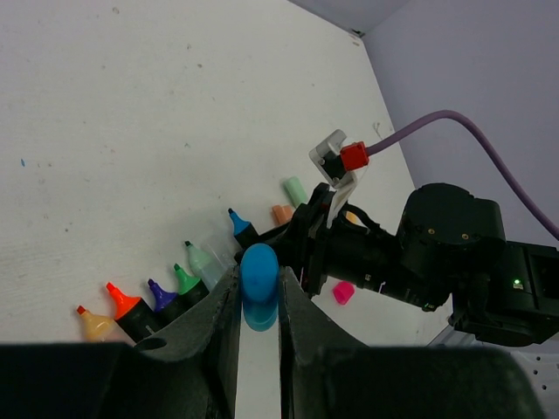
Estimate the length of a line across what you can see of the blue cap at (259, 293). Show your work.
Actual size ≈ 3.5 cm
Opposite edges: (259, 243), (259, 331)
Apparent size = 331 − 243 = 88 px
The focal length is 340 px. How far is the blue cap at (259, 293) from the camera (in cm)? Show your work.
Distance = focal length × actual size / apparent size = 340 × 3.5 / 88 = 13.5 cm
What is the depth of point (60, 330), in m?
0.26
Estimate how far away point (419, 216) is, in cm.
24.8
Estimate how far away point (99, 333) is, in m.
0.27
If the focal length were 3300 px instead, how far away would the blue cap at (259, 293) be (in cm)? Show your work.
Distance = focal length × actual size / apparent size = 3300 × 3.5 / 88 = 131.2 cm
